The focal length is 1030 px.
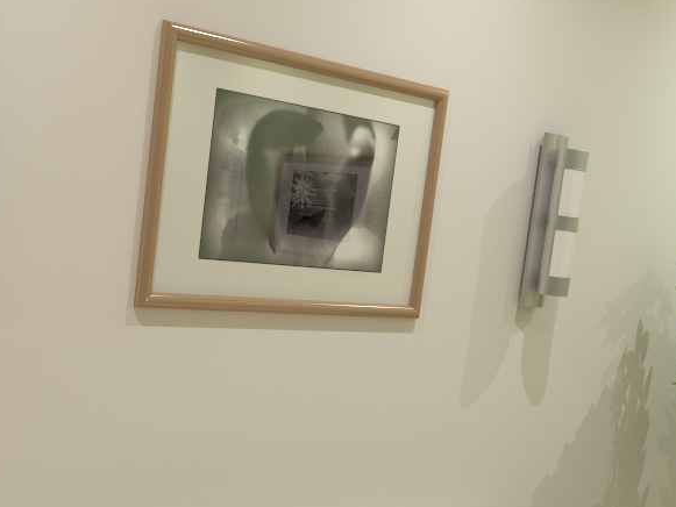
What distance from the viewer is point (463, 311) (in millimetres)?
3343

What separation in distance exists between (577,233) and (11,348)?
83.0 inches

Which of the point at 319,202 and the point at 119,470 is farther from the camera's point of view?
the point at 319,202

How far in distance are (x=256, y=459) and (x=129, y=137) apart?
965 mm

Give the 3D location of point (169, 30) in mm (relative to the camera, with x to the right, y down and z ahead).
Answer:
(-406, -533, 2510)

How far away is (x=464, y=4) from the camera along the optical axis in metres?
3.19

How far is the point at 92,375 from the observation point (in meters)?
2.49

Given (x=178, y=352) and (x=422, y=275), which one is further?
(x=422, y=275)

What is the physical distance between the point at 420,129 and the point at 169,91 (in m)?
0.89

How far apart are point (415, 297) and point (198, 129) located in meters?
0.92

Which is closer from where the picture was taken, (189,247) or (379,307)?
(189,247)

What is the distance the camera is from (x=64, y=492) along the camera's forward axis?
8.09 ft

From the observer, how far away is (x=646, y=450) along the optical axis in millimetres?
4152

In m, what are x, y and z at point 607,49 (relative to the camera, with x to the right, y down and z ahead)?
(0.93, -0.70, 3.68)

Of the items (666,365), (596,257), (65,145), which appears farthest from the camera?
(666,365)

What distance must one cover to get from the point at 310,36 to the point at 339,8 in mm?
128

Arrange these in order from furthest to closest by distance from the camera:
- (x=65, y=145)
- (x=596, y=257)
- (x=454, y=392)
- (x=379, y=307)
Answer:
1. (x=596, y=257)
2. (x=454, y=392)
3. (x=379, y=307)
4. (x=65, y=145)

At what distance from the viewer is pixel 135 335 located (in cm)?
255

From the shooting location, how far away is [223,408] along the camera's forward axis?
276cm

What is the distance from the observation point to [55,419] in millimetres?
2431

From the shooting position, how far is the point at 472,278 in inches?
132

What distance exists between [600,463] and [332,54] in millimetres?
2012

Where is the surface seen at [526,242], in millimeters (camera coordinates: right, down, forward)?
(633, -35, 3509)
